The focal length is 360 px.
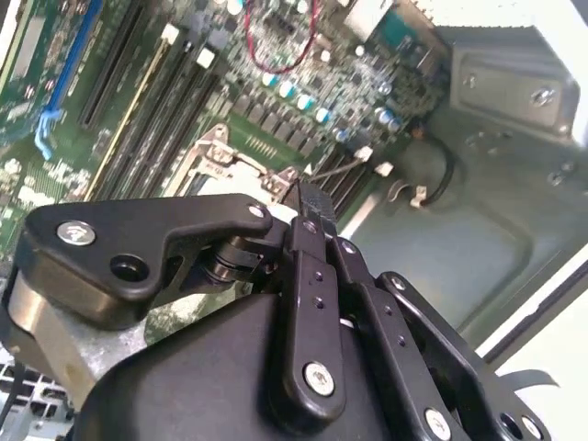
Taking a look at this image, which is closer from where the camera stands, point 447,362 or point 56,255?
point 56,255

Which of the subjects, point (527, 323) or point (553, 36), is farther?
point (527, 323)

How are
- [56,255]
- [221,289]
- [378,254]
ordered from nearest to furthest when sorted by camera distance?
[56,255] → [221,289] → [378,254]

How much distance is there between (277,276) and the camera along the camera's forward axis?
4.22 inches

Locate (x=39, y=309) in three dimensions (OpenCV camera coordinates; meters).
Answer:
(-0.047, 0.017, 0.067)

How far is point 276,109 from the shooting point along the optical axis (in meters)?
0.231

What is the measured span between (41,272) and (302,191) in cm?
10.7

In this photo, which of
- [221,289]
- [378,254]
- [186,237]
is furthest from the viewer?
[378,254]

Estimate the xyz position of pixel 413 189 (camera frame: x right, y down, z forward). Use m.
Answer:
(0.081, -0.020, 0.243)

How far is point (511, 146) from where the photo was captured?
183 millimetres

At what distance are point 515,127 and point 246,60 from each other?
0.148 meters

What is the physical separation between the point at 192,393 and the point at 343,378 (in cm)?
2.7

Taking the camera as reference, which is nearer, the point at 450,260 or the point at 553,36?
the point at 553,36

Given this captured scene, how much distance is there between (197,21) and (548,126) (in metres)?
0.178

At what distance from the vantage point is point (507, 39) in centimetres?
15.6

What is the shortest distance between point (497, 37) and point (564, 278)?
0.351 ft

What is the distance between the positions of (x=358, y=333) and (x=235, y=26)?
7.28 inches

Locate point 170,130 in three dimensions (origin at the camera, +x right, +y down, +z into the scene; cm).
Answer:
(-7.5, -5.5, 22.2)

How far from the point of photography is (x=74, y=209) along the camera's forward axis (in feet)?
0.239

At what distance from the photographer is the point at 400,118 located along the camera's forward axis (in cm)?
25.2

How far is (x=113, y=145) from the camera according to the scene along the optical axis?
218 millimetres

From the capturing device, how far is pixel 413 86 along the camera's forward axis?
0.245 m

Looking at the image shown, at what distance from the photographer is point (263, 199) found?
0.250 m
